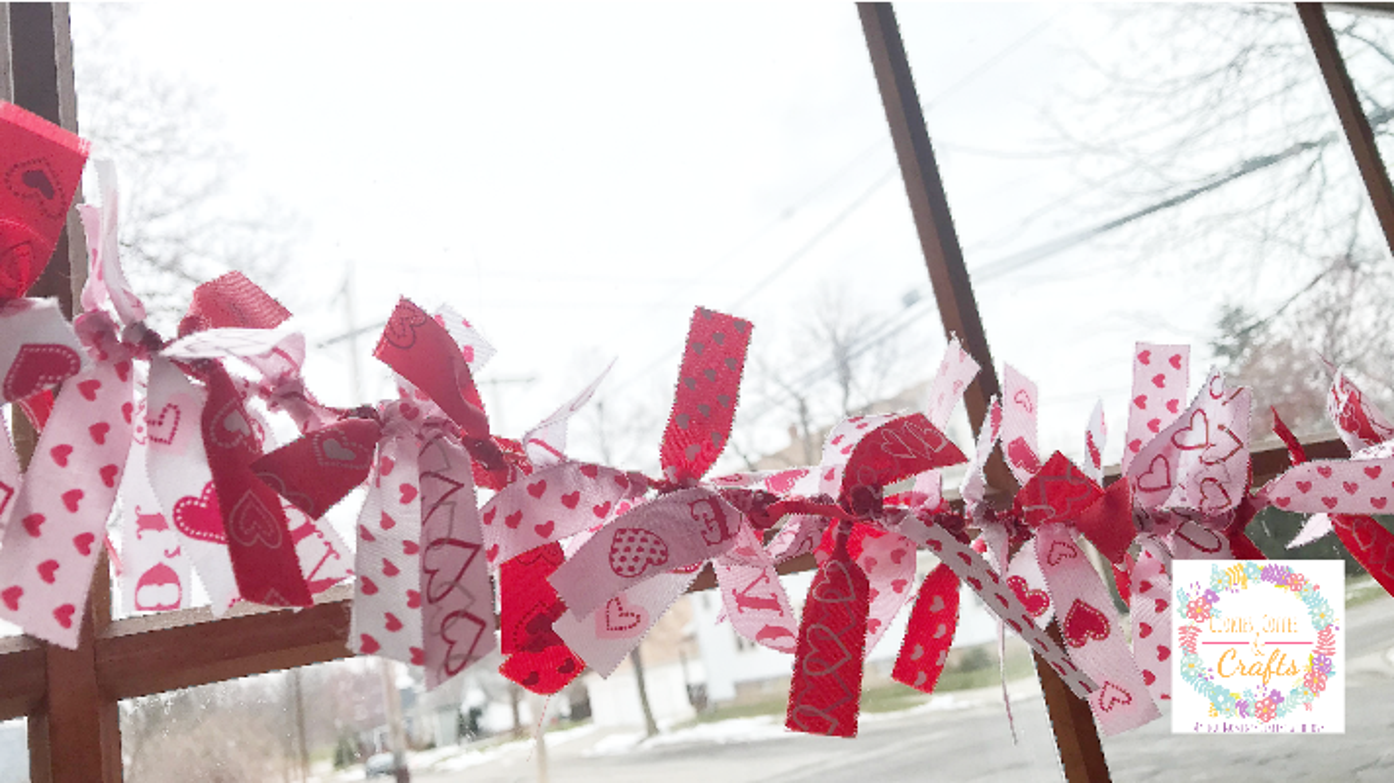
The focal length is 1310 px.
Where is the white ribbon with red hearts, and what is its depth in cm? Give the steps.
Location: (453, 562)
Endpoints: (445, 433), (459, 672)
Size in the image = sqrt((459 - 445)^2 + (672 - 433)^2) = 239 px
Real size ≈ 7.5 cm
Depth = focal length * real size / size in the image = 1310 * 7.5 / 239 = 41.1 cm
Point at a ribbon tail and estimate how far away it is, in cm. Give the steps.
Location: (186, 478)
Endpoints: (155, 357), (220, 615)
Size in the image = sqrt((220 - 155)^2 + (615 - 357)^2) = 266 px
Real size ≈ 8.5 cm
Depth = focal length * real size / size in the image = 1310 * 8.5 / 266 = 41.9 cm
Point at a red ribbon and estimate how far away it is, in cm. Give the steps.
Location: (831, 646)
Endpoints: (819, 733), (846, 525)
Size in the image = sqrt((846 - 819)^2 + (733 - 525)^2) = 210 px
Real size ≈ 7.5 cm
Depth = focal length * real size / size in the image = 1310 * 7.5 / 210 = 46.8 cm
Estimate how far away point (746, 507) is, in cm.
47.3
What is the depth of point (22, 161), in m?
0.40
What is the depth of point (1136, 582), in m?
0.56
